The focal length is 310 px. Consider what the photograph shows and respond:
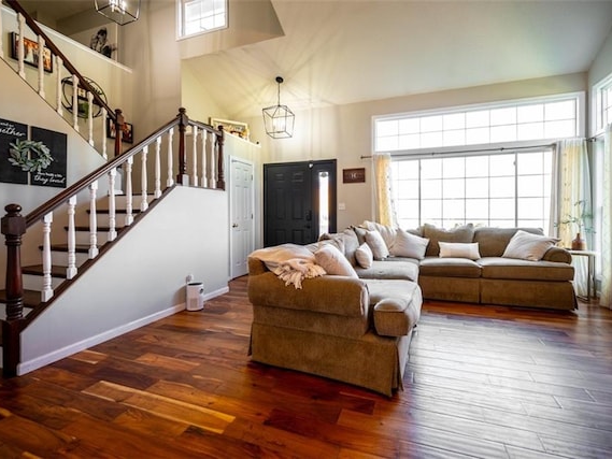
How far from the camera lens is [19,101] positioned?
3.14 metres

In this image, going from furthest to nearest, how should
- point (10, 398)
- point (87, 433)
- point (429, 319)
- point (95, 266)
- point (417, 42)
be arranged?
point (417, 42)
point (429, 319)
point (95, 266)
point (10, 398)
point (87, 433)

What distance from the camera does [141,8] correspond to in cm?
508

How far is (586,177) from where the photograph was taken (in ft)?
14.1

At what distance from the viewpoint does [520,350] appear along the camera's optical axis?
257 cm

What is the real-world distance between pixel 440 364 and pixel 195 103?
517 cm

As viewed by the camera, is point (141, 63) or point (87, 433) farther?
point (141, 63)

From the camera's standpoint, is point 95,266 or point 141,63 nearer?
point 95,266

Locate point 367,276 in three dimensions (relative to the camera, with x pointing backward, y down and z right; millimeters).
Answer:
(-3440, 522, 671)

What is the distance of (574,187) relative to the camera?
14.2 feet

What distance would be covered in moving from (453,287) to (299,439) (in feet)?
10.3

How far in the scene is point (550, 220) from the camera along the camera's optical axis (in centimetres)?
455

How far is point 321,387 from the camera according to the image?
2.03m

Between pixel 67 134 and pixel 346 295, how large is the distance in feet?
12.7

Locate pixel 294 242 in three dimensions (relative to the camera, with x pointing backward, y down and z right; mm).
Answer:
(-5941, 247, -237)

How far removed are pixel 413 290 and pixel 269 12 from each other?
14.5 ft

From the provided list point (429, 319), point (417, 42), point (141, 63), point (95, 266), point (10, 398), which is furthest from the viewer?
point (141, 63)

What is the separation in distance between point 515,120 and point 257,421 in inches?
212

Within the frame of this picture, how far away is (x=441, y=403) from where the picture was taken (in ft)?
6.08

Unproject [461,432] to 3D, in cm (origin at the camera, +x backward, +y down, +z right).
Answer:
(-161, 104, 79)

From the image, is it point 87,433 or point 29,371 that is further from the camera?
point 29,371

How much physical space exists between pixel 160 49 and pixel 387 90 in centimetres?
381

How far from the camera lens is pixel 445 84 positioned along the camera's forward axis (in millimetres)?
4934
